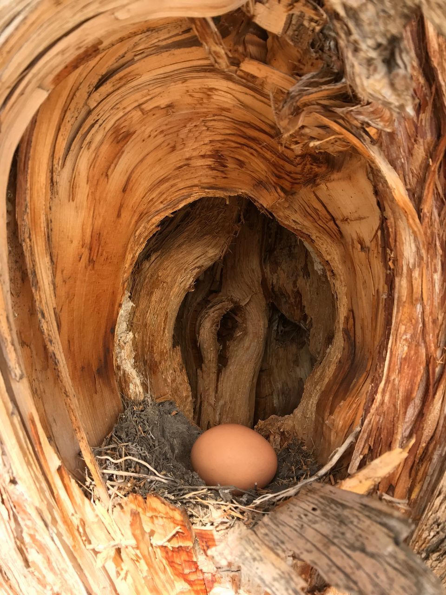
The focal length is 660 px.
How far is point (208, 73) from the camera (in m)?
0.358
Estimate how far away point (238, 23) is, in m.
0.328
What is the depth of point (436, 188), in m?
0.333
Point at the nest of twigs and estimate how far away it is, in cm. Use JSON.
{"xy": [171, 469], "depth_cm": 39.8}
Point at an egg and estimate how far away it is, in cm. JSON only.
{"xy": [233, 457], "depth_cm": 39.8}
